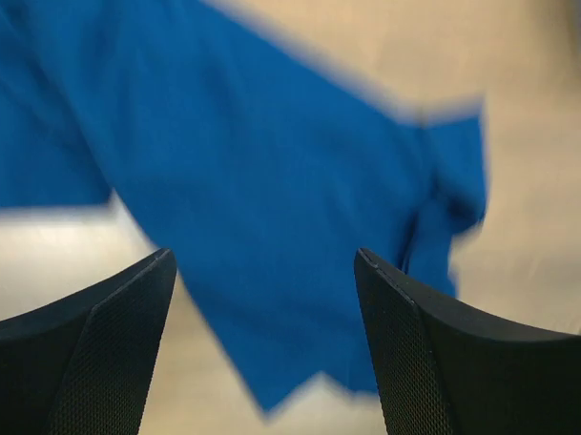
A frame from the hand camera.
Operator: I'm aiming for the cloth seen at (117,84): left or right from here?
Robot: Left, judging by the image.
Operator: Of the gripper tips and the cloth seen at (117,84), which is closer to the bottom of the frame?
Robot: The gripper tips are nearer the bottom of the frame than the cloth seen at (117,84).
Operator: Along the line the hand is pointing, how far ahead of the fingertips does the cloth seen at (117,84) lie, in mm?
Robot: Looks like 168 millimeters.
